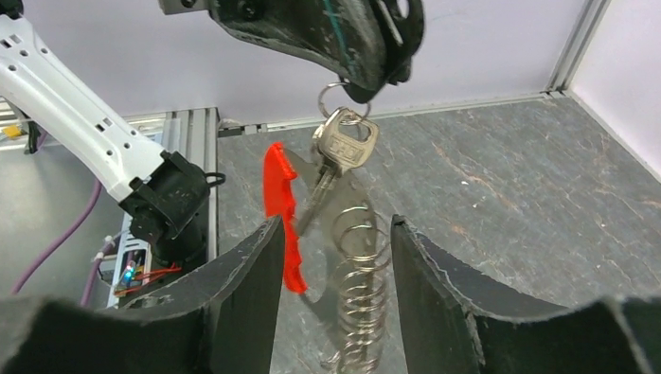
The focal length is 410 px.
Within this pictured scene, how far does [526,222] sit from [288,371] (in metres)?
0.389

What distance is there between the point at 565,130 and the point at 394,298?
48.3 centimetres

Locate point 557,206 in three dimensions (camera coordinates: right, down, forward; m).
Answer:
(0.345, 0.030, 0.610)

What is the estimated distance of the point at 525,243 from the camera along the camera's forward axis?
1.853 ft

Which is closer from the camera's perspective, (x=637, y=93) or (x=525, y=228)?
(x=525, y=228)

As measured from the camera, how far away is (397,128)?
732 mm

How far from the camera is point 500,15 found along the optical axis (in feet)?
2.412

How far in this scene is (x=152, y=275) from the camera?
515 mm

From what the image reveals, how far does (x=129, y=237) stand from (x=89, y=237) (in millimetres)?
54

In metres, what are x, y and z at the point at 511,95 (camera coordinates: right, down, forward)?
(0.402, -0.203, 0.887)

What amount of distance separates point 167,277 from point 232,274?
46.8 cm

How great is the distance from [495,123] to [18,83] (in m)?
0.698

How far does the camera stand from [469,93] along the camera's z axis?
862mm

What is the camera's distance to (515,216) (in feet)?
1.962

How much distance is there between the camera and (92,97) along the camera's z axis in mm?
419

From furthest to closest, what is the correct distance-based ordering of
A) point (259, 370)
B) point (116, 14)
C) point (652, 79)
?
point (652, 79) > point (116, 14) > point (259, 370)

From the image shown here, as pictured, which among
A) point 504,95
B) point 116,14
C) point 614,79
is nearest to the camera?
point 116,14

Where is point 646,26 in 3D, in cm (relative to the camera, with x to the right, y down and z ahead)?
(53.2, -27.1, 66.2)

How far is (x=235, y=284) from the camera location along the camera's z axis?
0.086 meters

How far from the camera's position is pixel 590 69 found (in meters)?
0.791

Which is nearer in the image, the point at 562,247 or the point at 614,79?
the point at 562,247

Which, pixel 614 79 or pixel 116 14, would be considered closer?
pixel 116 14

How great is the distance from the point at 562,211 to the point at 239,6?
0.604 meters
